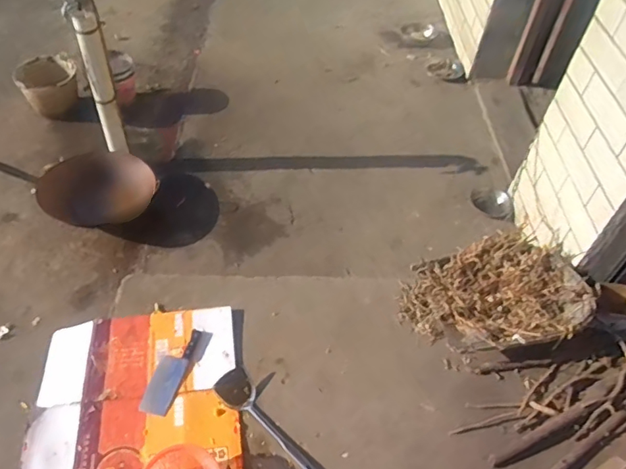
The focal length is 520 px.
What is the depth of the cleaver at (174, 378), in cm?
151.7
